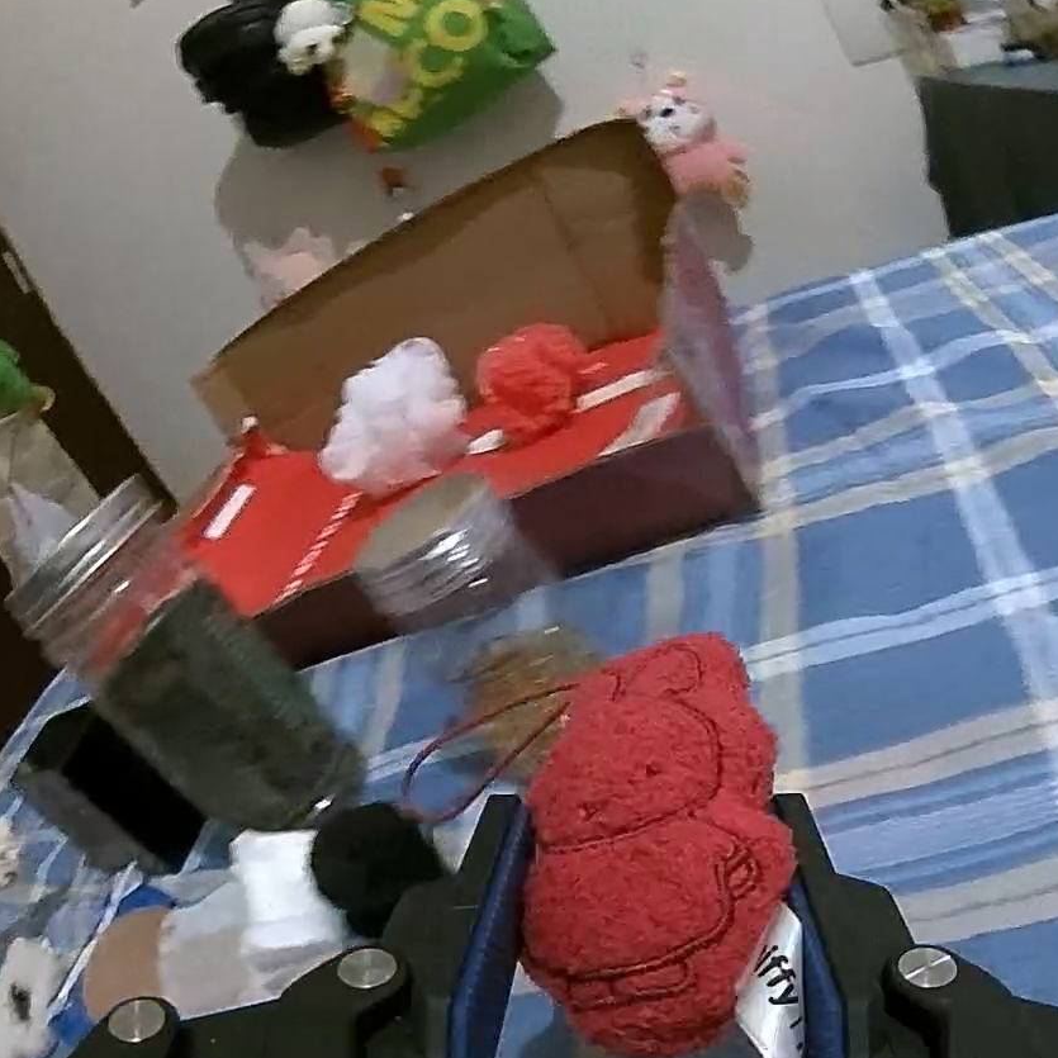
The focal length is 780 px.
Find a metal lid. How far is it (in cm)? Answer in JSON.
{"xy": [445, 559], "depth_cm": 17.5}
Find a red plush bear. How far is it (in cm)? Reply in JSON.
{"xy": [648, 844], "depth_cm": 9.7}
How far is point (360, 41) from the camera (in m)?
0.897
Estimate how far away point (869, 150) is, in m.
1.122
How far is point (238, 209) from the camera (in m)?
1.244
